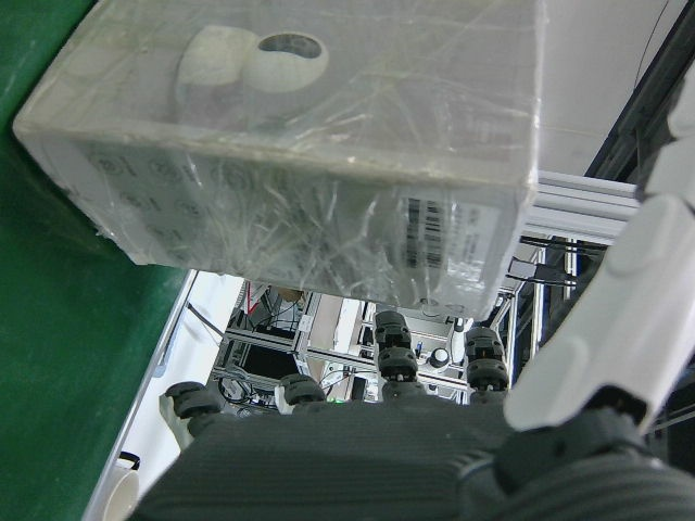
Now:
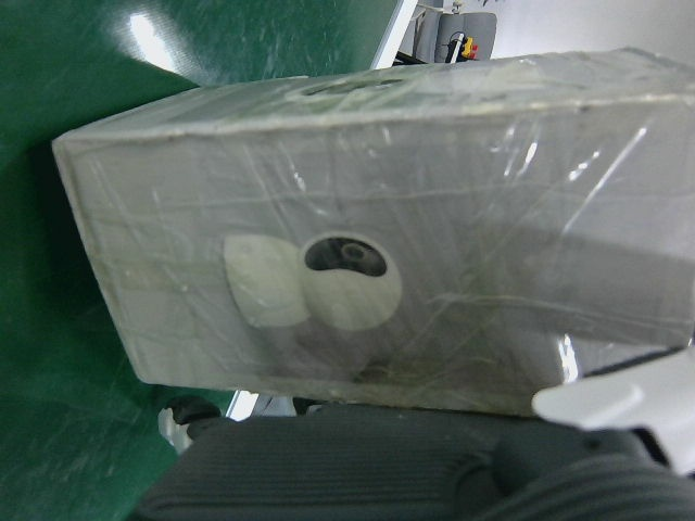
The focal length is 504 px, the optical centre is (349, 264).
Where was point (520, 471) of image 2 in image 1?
on the gripper
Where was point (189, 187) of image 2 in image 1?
out of view
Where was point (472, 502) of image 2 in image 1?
on the gripper
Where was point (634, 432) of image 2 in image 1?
on the gripper
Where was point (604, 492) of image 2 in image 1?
on the gripper
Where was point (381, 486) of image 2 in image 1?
on the gripper
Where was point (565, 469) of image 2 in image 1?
on the gripper
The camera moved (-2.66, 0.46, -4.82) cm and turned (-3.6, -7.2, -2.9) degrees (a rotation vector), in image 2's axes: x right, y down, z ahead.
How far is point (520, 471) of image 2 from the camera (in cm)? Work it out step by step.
Same point in image 1: it moves with the camera, so can't triangulate
Depth by eye: about 10.0 cm
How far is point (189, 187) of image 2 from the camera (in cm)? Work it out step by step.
Same point in image 1: out of view, so can't triangulate
Depth by eye: about 16.8 cm
